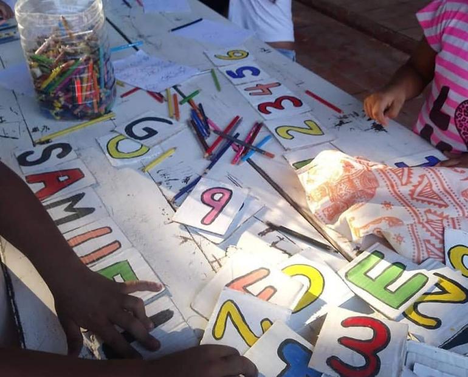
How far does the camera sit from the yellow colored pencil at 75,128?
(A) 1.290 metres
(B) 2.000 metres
(A)
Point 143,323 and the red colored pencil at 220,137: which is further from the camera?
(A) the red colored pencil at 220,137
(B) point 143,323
(A)
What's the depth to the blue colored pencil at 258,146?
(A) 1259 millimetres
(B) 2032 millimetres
(A)
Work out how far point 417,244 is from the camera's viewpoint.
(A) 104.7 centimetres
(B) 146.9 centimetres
(A)
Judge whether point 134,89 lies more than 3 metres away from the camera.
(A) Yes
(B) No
(B)
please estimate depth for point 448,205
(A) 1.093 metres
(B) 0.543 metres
(A)
